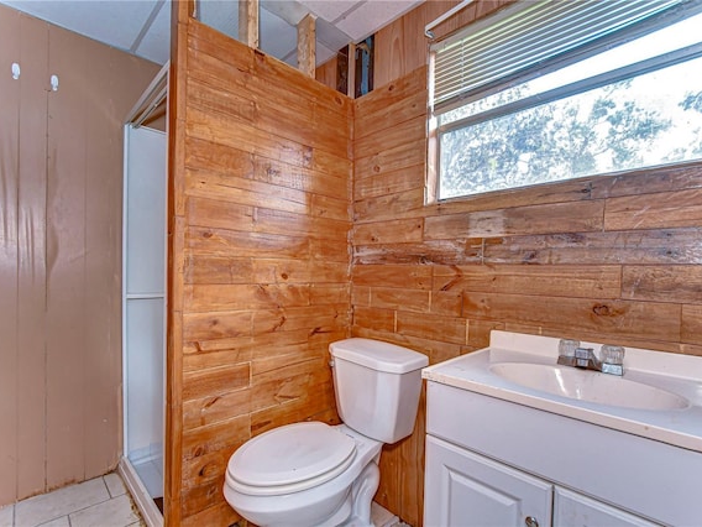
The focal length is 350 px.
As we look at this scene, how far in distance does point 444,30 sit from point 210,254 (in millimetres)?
1401

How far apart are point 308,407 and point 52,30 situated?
7.34 ft

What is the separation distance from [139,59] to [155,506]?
2.27 metres

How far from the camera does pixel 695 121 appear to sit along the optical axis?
102cm

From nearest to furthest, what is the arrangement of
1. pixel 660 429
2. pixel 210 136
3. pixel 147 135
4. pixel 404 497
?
pixel 660 429, pixel 210 136, pixel 404 497, pixel 147 135

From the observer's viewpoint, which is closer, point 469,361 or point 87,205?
point 469,361

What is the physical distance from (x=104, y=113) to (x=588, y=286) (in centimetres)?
239

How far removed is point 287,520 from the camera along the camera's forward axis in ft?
3.70

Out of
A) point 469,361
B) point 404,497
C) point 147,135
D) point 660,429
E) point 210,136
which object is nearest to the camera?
point 660,429

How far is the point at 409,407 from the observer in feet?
4.80

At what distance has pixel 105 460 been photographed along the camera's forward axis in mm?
1889

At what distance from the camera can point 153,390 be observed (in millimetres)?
2049

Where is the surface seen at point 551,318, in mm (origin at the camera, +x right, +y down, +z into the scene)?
(697, 192, 1235)

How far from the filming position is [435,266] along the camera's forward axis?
155 cm

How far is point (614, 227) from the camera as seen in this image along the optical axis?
3.67ft

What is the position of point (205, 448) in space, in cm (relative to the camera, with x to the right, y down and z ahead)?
(-56, 71, 135)

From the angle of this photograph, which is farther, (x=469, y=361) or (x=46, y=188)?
(x=46, y=188)

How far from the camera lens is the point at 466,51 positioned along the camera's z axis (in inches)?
59.5

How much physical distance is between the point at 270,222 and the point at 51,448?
5.18 ft

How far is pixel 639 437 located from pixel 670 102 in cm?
98

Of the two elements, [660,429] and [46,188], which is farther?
[46,188]

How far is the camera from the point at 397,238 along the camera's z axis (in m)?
1.70

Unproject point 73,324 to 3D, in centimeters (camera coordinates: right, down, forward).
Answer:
(-143, 31, 179)
